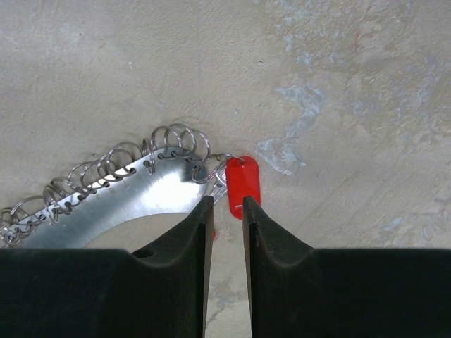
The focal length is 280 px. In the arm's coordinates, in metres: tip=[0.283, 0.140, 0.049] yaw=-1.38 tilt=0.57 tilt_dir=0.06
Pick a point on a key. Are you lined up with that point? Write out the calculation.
Key: at (244, 182)
Spot straight below the gripper: (224, 180)
Error right in the picture ≈ 0.012 m
Error up in the picture ≈ -0.001 m
Picture right, in the arm's axes = (cos(yaw), sin(yaw)) = (cos(-1.38), sin(-1.38)) = (0.190, -0.982)
Picture up, in the arm's axes = (-sin(yaw), cos(yaw)) = (0.982, 0.190)
Move = error right × picture right + error up × picture up = 0.012 × (0.190, -0.982) + (-0.001) × (0.982, 0.190) = (0.001, -0.012) m
Goal = tip + move = (0.283, 0.140) + (0.001, -0.012) = (0.284, 0.128) m
Length of the move = √(0.001² + (-0.012)²) = 0.012 m
Lined up (within 0.02 m)? 0.012 < 0.02, so yes
